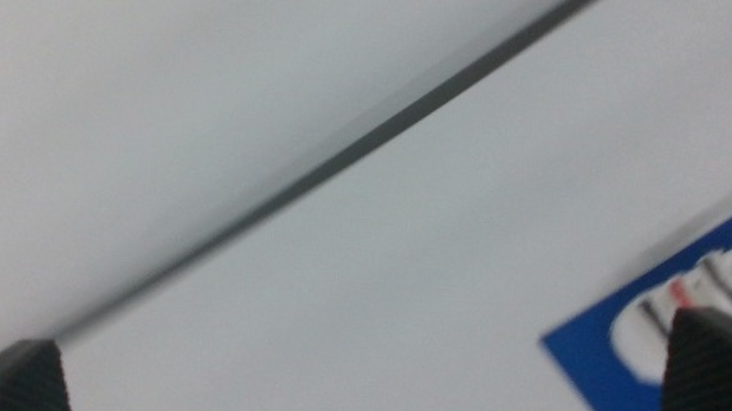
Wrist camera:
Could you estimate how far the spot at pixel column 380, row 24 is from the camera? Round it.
The spot at pixel column 380, row 24 sits about 24 inches away.
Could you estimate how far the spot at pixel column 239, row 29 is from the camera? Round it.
The spot at pixel column 239, row 29 sits about 21 inches away.
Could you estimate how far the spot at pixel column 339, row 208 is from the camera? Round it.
The spot at pixel column 339, row 208 sits about 24 inches away.
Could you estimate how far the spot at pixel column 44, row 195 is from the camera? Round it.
The spot at pixel column 44, row 195 sits about 23 inches away.
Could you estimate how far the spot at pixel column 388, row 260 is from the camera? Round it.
The spot at pixel column 388, row 260 sits about 23 inches away.
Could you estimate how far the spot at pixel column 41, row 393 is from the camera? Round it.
The spot at pixel column 41, row 393 sits about 4 inches away.
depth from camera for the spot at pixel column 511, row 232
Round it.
Maybe 23 inches.
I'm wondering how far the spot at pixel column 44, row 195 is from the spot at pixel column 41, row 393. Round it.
That's roughly 20 inches.
